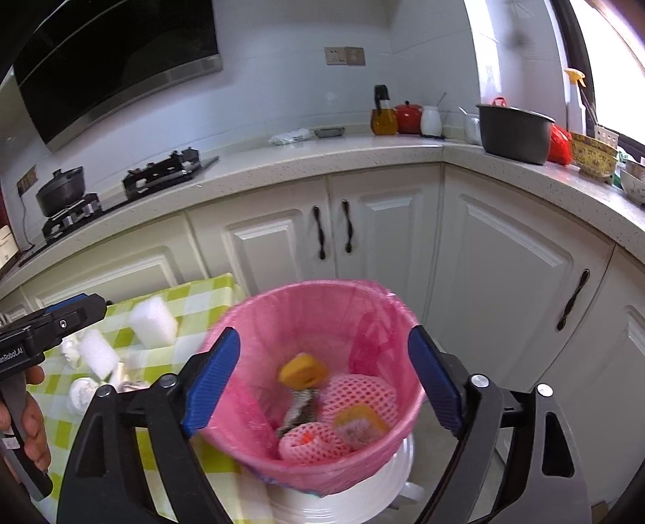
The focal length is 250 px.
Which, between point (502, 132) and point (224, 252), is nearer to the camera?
point (502, 132)

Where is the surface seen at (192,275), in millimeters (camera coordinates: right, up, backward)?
(-298, -21, -505)

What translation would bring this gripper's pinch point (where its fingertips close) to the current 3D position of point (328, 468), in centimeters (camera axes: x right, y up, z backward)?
(0.2, -10.5, -0.2)

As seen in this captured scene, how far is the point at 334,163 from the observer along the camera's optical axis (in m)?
0.441

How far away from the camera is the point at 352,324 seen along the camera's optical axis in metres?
0.334

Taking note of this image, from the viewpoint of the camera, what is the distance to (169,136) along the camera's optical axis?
2.499 feet

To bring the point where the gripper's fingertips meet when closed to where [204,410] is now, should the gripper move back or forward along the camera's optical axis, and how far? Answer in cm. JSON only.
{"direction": "back", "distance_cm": 5.5}

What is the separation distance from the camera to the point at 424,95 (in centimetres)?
73.5

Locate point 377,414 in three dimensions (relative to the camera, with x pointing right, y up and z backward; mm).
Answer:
(66, -183, -262)

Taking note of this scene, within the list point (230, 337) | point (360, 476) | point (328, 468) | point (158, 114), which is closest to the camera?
point (230, 337)

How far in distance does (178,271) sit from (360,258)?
43.5 centimetres

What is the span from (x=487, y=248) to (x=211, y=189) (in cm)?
57.4

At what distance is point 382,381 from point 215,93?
1.066 m

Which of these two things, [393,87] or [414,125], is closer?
[414,125]

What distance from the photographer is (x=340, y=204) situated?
520 millimetres

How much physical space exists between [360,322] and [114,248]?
0.538 m

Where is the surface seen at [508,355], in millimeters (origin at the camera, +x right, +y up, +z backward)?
(428, -207, -433)

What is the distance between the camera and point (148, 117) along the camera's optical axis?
68.3 cm

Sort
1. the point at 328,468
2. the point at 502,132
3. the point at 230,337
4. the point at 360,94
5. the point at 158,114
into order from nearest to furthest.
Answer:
the point at 230,337 → the point at 328,468 → the point at 502,132 → the point at 158,114 → the point at 360,94

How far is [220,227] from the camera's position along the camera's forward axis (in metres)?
0.472

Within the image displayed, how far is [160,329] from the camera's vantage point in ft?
1.040

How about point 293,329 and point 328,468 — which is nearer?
point 328,468

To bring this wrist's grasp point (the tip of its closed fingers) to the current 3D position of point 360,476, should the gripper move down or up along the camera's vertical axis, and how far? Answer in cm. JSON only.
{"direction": "down", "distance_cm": 15.9}

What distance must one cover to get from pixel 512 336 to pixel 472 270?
19.3cm

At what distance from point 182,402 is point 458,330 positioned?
2.409 feet

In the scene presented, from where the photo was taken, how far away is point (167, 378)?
7.1 cm

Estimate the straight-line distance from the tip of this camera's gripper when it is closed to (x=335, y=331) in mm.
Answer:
234
